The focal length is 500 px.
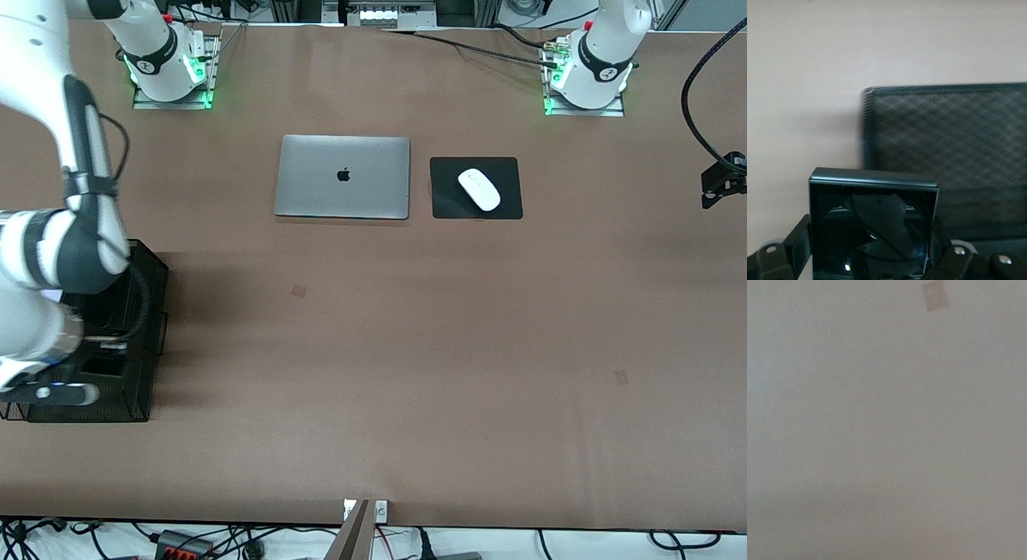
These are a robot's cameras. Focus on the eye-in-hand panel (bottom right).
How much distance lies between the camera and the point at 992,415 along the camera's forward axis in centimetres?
54.1

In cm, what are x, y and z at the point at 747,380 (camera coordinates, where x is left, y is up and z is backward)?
(15.3, 4.3, -58.3)

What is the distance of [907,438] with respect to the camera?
1.831 feet

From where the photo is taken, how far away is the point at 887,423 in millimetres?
561

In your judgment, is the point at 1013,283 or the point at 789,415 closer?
the point at 1013,283

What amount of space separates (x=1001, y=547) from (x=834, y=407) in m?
0.243

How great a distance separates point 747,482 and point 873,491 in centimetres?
14.5

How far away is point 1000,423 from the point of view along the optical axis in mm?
540

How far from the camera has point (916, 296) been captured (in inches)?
21.57

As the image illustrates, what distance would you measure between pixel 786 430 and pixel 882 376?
0.124 m

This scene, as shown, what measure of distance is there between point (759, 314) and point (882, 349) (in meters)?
0.141

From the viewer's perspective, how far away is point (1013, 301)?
1.744 ft

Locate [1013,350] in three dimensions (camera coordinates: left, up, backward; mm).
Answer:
(-137, 75, -534)

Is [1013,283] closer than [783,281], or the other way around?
[1013,283]

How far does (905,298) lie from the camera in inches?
21.65

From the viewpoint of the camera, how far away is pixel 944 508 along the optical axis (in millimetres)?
555

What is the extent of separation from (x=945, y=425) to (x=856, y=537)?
0.534 ft

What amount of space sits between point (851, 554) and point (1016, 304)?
1.092 feet

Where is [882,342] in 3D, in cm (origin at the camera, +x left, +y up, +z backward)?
(0.4, 8.4, -55.7)

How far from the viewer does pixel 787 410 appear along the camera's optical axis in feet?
1.895
